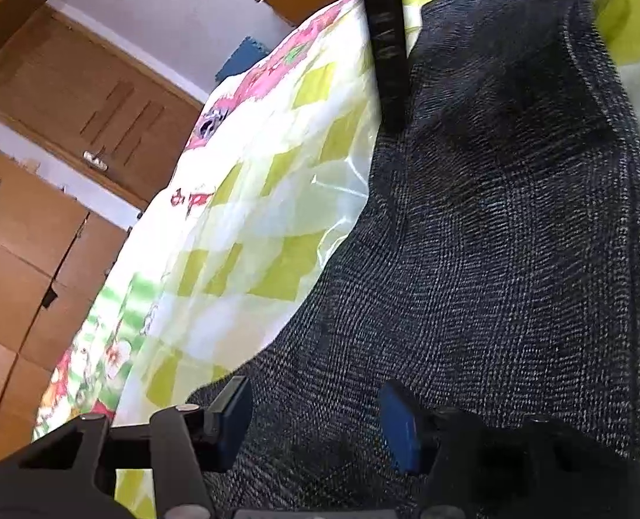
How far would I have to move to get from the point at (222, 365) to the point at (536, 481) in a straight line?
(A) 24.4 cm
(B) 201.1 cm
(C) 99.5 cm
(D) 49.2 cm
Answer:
A
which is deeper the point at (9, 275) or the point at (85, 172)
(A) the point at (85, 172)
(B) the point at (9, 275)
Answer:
A
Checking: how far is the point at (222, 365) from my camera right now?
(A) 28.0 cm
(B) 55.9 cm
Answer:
A
